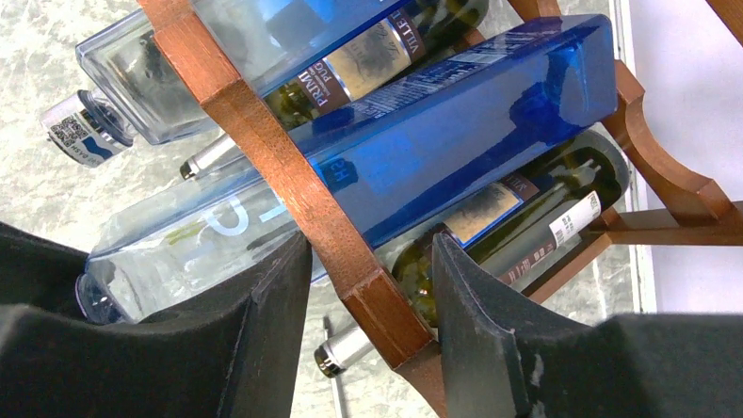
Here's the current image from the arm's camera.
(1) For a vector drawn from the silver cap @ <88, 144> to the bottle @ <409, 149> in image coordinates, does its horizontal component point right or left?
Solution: right
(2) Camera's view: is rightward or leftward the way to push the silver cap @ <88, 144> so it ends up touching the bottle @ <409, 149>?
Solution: rightward
